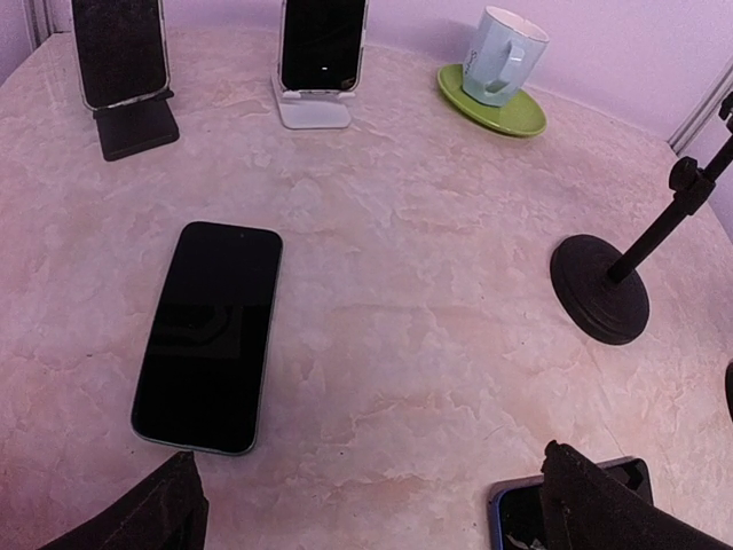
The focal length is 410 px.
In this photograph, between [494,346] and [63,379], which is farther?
[494,346]

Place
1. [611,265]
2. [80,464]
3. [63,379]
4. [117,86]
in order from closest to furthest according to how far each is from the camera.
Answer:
[80,464] → [63,379] → [117,86] → [611,265]

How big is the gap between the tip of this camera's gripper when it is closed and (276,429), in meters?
0.129

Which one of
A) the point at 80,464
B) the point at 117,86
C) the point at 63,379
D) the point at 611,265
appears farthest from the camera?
the point at 611,265

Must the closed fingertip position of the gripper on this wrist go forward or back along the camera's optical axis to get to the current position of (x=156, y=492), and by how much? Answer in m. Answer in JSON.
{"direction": "back", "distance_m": 0.023}

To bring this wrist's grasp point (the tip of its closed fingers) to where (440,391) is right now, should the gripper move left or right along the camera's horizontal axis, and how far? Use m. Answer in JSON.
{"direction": "right", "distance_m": 0.044}

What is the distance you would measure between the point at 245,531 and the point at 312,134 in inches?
12.40

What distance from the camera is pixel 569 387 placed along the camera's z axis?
0.267 meters

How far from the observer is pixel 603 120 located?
573 millimetres

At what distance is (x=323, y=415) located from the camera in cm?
21.9

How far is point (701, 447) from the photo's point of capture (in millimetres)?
263

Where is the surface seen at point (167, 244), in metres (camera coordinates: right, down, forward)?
(-0.137, -0.021, 0.254)

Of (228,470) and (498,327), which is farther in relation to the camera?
(498,327)

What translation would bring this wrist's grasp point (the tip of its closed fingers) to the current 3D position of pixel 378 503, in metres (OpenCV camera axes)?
(0.005, 0.074, 0.103)

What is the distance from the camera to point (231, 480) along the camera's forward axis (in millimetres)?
186

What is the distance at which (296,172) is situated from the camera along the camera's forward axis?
319mm

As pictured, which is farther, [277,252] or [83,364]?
[277,252]

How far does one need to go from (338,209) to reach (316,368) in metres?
0.129

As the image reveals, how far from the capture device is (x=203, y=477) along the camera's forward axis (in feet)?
0.599

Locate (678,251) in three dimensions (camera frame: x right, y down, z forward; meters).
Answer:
(0.406, -0.031, 0.420)

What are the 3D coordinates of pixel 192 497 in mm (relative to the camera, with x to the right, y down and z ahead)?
(-45, 58, 87)

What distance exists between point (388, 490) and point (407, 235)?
185 millimetres

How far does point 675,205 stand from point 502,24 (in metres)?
0.264

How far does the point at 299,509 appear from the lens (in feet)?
0.611

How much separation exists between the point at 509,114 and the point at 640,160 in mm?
275

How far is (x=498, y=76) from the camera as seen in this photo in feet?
1.252

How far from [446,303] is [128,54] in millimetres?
310
